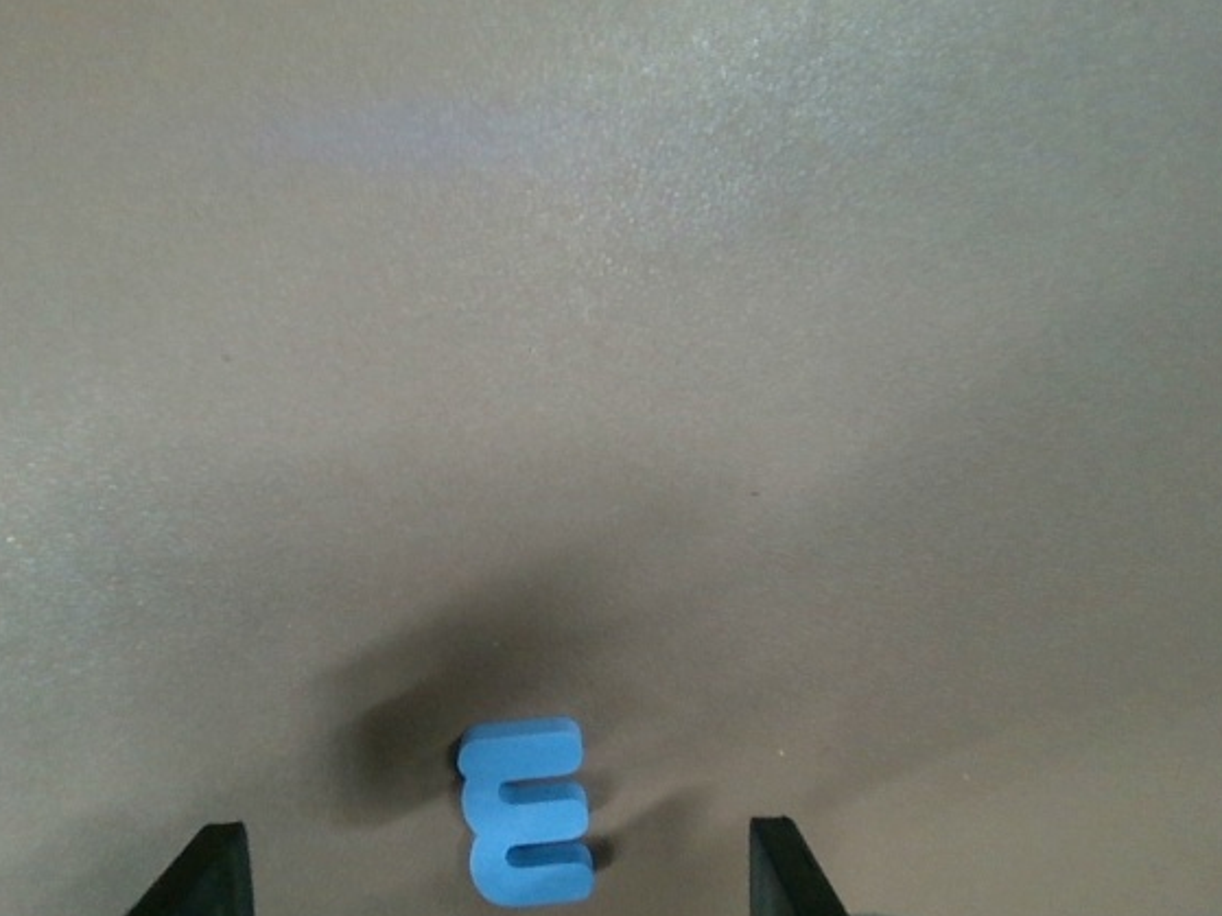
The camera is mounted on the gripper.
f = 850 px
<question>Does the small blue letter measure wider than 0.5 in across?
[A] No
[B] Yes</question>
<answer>[B] Yes</answer>
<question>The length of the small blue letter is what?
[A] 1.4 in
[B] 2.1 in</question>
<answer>[A] 1.4 in</answer>
